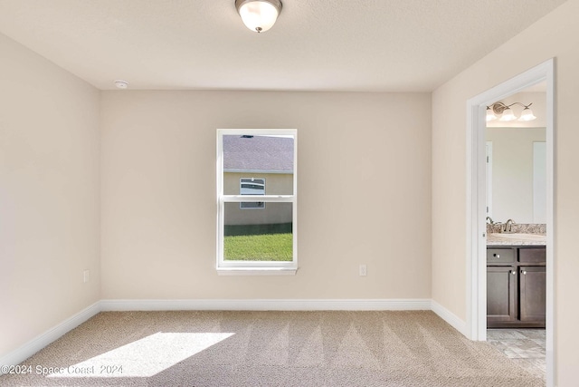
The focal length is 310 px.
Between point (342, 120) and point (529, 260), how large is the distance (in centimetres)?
231

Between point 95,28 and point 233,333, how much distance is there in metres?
2.66

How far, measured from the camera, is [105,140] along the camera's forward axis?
11.1 feet

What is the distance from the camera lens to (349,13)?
1916mm

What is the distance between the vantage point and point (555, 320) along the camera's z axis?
6.22ft

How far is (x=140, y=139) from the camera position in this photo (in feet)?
11.2

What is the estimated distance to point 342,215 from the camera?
11.4ft

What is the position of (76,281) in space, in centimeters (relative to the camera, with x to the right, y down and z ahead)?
(-209, 86, 302)

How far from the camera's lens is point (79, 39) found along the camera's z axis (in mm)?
2260

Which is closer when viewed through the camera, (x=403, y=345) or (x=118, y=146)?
(x=403, y=345)

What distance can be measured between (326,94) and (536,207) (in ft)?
9.01

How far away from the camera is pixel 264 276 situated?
136 inches

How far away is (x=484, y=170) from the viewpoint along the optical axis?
9.03ft

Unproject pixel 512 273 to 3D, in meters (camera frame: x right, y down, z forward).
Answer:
(2.14, 0.76, 2.96)

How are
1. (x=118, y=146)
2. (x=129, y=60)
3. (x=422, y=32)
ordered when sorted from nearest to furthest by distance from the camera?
(x=422, y=32)
(x=129, y=60)
(x=118, y=146)

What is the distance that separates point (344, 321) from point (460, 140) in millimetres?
2107

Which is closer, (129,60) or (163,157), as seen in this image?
(129,60)

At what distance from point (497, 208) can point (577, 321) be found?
2.06 metres

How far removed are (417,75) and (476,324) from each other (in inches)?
92.4

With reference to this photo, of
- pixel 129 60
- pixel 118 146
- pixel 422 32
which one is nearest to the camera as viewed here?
pixel 422 32

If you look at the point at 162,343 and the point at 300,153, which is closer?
the point at 162,343

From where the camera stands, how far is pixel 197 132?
3.43 meters

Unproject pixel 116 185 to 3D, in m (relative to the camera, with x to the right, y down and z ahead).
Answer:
(-1.91, -0.09, 3.41)
